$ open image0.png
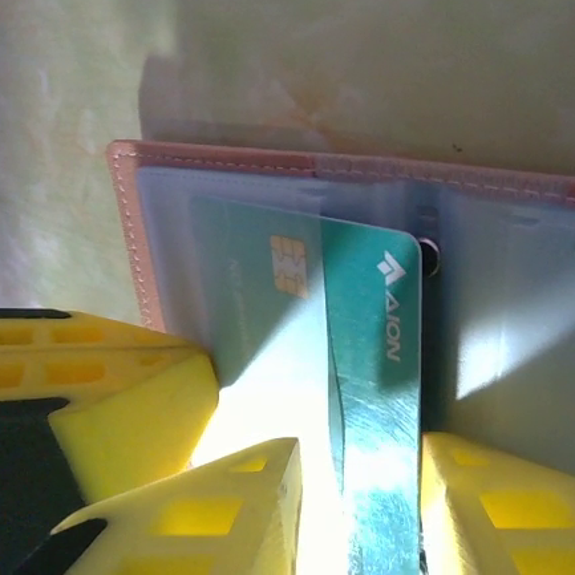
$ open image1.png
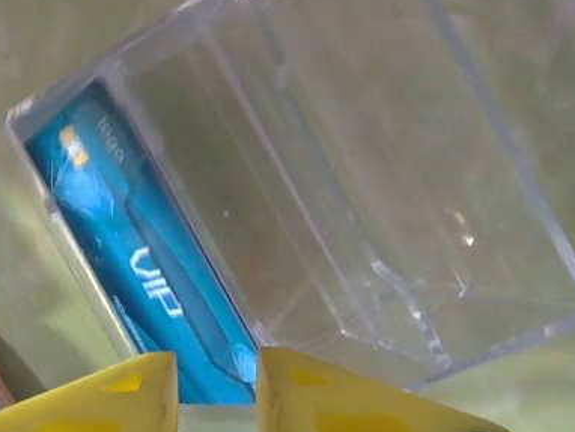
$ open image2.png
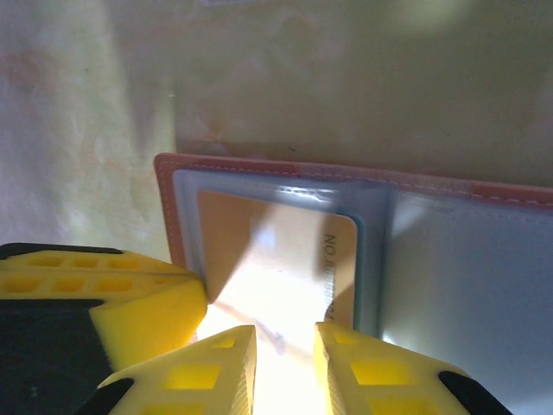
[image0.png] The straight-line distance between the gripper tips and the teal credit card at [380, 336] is 2.4 cm.
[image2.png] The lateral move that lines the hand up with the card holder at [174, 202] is 4.1 cm left.
